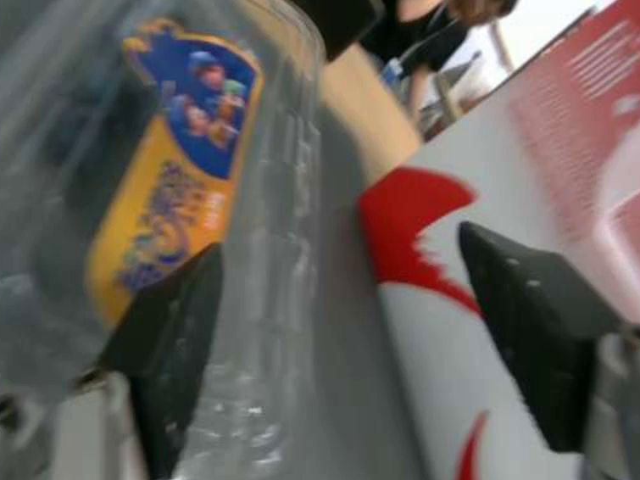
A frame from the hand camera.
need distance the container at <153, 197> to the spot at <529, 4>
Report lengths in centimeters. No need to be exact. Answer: about 304 centimeters
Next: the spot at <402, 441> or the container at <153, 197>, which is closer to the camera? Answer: the container at <153, 197>
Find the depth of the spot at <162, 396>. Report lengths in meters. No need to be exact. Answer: about 0.09 meters
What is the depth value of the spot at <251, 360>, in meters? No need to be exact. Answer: about 0.20 meters
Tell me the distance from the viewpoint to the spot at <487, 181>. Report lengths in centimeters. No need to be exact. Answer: about 30 centimeters
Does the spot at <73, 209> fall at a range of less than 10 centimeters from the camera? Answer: no
